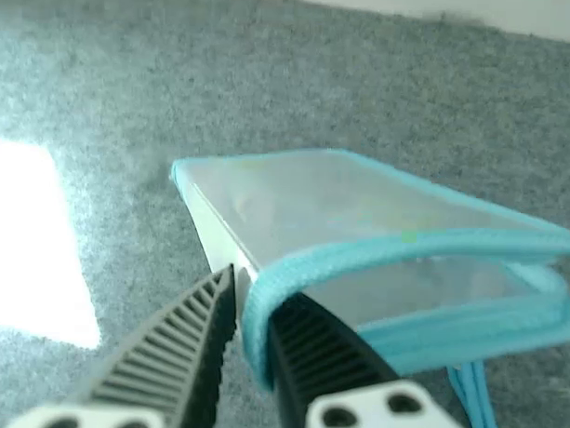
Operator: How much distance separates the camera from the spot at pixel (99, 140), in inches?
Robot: The z-distance from the camera to the spot at pixel (99, 140) is 12.1 in.
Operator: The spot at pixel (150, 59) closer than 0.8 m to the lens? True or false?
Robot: true
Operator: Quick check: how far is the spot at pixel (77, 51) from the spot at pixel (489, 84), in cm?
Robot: In the real scene, the spot at pixel (77, 51) and the spot at pixel (489, 84) are separated by 33.0 cm, point to point.
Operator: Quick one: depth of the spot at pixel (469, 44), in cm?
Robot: The spot at pixel (469, 44) has a depth from the camera of 34.1 cm.
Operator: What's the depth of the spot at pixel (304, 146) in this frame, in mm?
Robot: The spot at pixel (304, 146) sits 300 mm from the camera.
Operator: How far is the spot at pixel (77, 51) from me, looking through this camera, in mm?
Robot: In this image, the depth of the spot at pixel (77, 51) is roughly 349 mm.
